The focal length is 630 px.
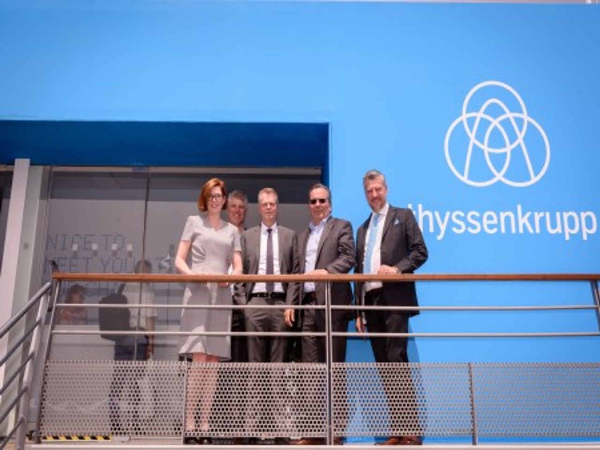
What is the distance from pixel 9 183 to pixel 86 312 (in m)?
1.54

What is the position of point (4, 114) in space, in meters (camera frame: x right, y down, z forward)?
(-2.40, -0.89, 5.15)

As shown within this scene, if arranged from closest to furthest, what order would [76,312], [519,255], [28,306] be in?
[28,306] → [519,255] → [76,312]

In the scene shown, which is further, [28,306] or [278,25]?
[278,25]

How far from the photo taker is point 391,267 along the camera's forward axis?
379cm

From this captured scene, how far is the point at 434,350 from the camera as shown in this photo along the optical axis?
4746 millimetres

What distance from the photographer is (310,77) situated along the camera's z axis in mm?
5312

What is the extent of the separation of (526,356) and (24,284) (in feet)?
14.4

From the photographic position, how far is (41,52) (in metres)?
5.32

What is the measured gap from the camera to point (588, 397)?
11.3ft

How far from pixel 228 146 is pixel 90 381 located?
2.85 meters

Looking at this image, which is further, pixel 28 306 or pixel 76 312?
pixel 76 312

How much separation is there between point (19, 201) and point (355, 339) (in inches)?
132

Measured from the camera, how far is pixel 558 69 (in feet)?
17.5

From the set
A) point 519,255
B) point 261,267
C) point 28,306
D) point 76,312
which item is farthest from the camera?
point 76,312

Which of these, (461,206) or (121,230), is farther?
(121,230)

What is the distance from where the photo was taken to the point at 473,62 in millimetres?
5336

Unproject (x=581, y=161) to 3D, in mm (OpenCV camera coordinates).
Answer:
(2278, -513, 5141)

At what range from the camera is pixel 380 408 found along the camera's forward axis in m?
3.34

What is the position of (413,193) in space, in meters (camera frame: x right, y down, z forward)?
(0.90, -0.25, 5.04)

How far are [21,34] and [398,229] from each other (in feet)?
12.0

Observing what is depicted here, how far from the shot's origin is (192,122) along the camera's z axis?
5.18 m

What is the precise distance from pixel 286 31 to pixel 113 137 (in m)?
1.76
